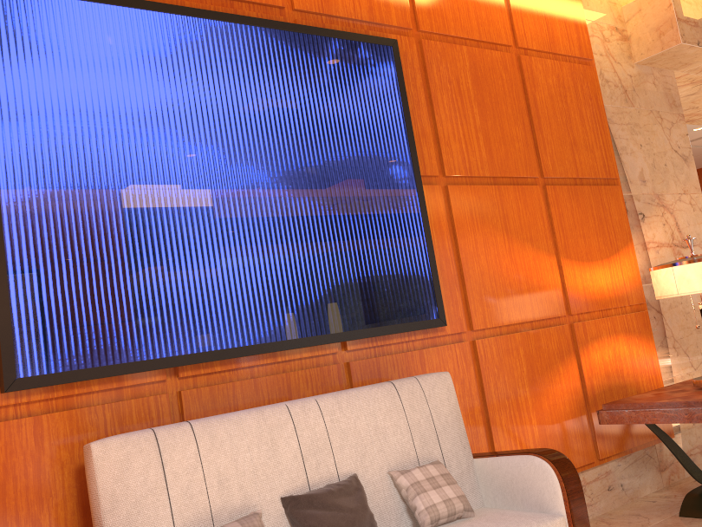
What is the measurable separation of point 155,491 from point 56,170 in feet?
3.80

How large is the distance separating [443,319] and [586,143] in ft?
5.90

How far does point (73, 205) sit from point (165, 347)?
608 mm

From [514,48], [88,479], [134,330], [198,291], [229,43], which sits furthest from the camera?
[514,48]

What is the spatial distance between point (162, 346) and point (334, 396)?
27.2 inches

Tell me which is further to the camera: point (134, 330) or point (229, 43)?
point (229, 43)

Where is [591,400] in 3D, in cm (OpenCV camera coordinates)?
(133, 76, 433)

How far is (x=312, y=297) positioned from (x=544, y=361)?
154 centimetres

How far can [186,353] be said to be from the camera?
9.40ft

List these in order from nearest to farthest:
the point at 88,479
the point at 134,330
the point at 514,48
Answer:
the point at 88,479, the point at 134,330, the point at 514,48

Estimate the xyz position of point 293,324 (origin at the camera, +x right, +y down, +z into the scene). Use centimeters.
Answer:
(-24, 25, 317)

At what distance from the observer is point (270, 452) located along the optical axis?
2739 mm

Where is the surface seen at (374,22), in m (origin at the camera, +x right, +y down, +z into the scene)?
(0.12, -1.22, 3.86)

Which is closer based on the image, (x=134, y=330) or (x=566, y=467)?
(x=134, y=330)

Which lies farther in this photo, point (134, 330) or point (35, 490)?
point (134, 330)

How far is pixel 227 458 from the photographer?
2.64 meters

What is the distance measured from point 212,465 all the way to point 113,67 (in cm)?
152

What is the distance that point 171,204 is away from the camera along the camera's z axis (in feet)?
9.62

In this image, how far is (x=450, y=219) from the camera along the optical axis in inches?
155

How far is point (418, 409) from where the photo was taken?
10.4ft

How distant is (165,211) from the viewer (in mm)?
2915

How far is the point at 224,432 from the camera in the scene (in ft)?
8.77

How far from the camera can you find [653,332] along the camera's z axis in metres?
4.89
